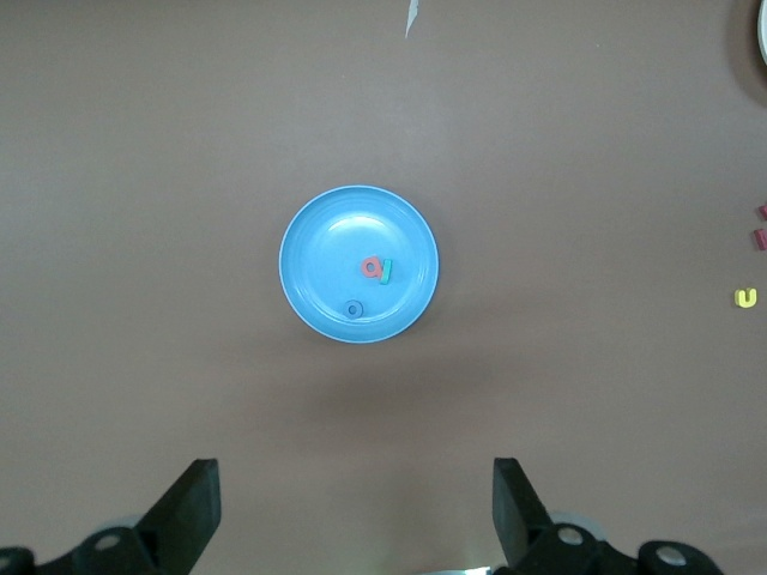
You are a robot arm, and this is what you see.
In the end effector frame, the vertical misalignment between the approach axis and the blue plate seen at (357, 252) is 3.0 in up.
Along where the gripper points, the separation between its tips and the blue plate seen at (357, 252) is 17.2 in.
Relative to my fingers, the blue plate seen at (357, 252) is on my left.
